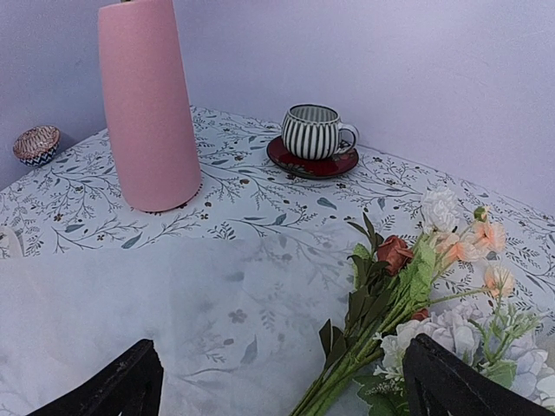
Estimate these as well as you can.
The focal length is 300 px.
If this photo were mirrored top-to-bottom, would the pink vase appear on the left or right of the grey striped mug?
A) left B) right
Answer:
A
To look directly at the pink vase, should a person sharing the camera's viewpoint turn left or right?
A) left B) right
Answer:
A
